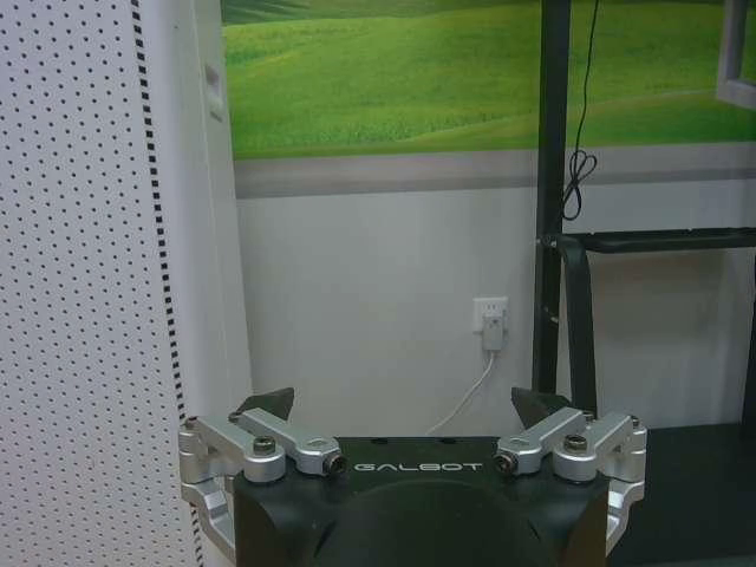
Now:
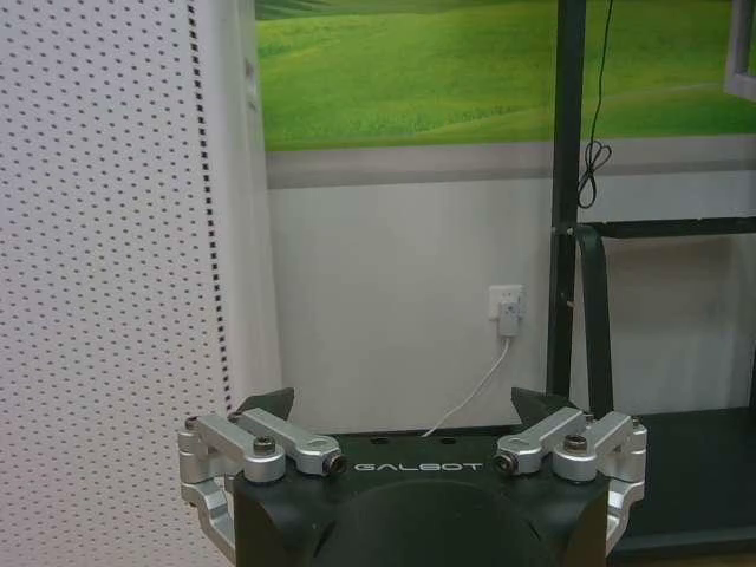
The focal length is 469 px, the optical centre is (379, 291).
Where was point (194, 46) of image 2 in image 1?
[140, 52]
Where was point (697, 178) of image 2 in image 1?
[688, 188]
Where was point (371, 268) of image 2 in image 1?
[351, 279]
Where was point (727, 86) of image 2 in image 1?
[719, 93]
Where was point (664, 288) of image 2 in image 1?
[654, 301]
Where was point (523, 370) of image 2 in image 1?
[509, 384]
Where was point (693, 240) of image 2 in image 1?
[685, 251]
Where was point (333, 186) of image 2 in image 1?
[311, 194]
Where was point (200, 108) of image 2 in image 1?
[148, 118]
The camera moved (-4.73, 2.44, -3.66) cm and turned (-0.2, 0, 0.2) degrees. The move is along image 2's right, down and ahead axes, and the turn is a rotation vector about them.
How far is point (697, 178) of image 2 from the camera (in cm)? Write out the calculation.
In image 1: (688, 188)
Lens distortion: small
Corrected for the turn = (688, 188) rotated by (0.2, 0, -0.2) degrees = (688, 185)
Disparity in x = 688 − 697 = -9 px, too small to triangulate
Depth by eye ≈ 112.3 cm
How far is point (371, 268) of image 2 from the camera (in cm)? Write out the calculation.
In image 1: (351, 279)
Lens distortion: small
Corrected for the turn = (351, 279) rotated by (0.2, 0, -0.2) degrees = (351, 277)
Disparity in x = 351 − 371 = -20 px
Pixels from centre = 351 − 379 = -28 px
Depth = (focal length × move right − pixels from centre × move ahead) ÷ disparity = (469 × (-4.73) − (-28) × (-3.66)) ÷ (-20) = (-2218.37 − 102.48) ÷ (-20) = -2320.85 ÷ (-20) = 116.0 cm
